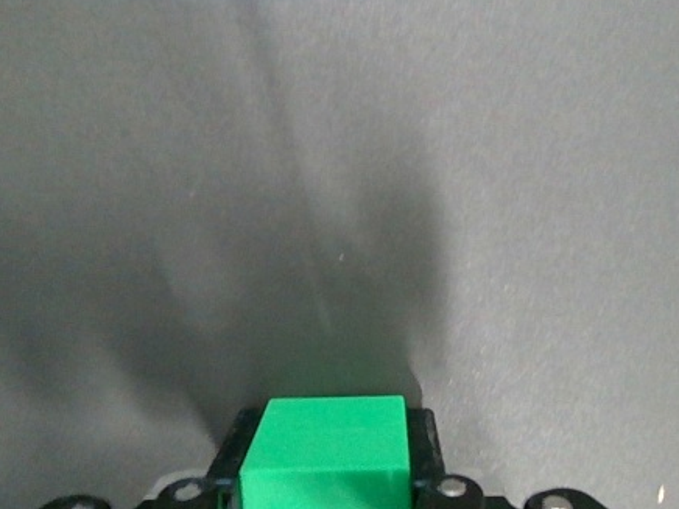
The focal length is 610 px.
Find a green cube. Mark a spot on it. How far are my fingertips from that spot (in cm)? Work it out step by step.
Where the fingertips would meet: pixel (337, 469), depth: about 16.4 cm
Green cube: pixel (324, 475), depth: about 11.9 cm
Ahead = object depth - fingertip depth = 11.9 - 16.4 = -4.5 cm
Right of the fingertips: about 0.0 cm
Down from the fingertips: about -1.6 cm
Straight-line distance = sqrt(ahead^2 + right^2 + down^2) = sqrt((-4.5)^2 + 0.0^2 + (-1.6)^2) = 4.8 cm
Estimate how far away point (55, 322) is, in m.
0.148
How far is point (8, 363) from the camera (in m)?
0.150
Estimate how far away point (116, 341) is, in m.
0.151
